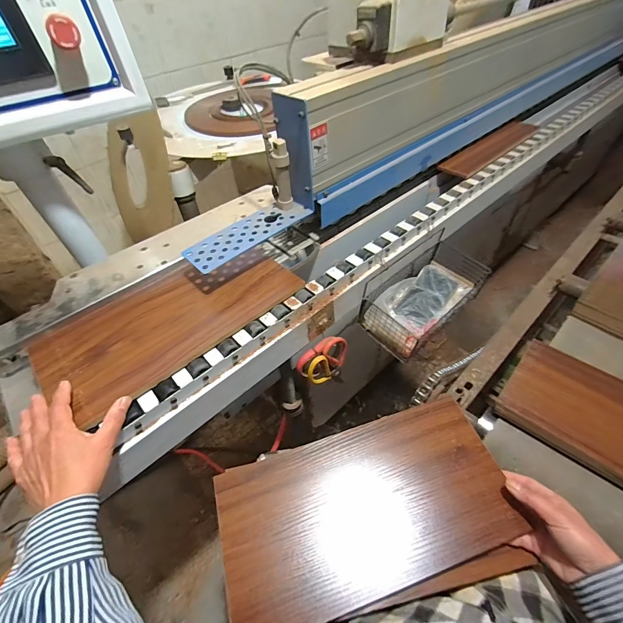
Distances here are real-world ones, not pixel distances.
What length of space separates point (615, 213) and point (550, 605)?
1.262m

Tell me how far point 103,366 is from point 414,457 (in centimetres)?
46.2

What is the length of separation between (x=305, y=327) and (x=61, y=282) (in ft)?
1.418

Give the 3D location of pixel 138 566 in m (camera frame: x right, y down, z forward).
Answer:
(-0.576, 0.847, 1.111)

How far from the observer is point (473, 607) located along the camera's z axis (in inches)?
15.81

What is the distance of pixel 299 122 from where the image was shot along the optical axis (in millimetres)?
503

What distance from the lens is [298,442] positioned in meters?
0.911

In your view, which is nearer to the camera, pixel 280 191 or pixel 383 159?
pixel 280 191

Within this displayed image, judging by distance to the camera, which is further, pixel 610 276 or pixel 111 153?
pixel 111 153

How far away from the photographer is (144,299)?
0.552 m

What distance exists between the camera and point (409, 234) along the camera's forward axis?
67.0cm

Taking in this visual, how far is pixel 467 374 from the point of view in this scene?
0.777m

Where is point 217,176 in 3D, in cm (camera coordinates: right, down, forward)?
(-59.3, -85.3, 211.3)

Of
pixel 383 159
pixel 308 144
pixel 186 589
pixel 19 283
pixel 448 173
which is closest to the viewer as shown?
pixel 308 144

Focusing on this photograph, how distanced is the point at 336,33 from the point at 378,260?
0.439 m

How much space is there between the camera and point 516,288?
69.28 inches

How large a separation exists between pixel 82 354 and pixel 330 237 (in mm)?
461

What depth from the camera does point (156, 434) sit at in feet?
1.585

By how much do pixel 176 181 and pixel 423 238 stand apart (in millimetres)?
742

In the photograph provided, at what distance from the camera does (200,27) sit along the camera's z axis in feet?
6.015

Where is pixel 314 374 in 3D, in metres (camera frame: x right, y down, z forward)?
(0.006, 0.128, 0.674)

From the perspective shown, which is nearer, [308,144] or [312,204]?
[308,144]

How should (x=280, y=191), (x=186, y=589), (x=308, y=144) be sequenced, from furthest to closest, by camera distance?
(x=186, y=589), (x=280, y=191), (x=308, y=144)
